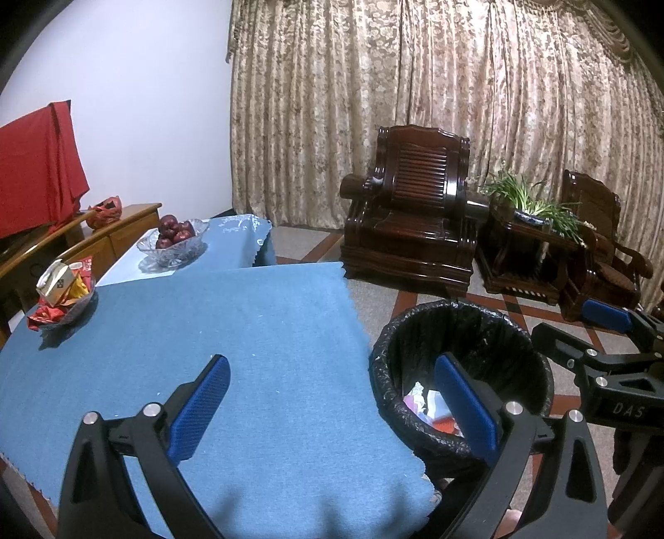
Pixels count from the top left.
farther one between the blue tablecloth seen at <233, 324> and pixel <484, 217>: Pixel <484, 217>.
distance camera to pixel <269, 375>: 15.2 in.
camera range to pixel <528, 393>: 13.6 in.
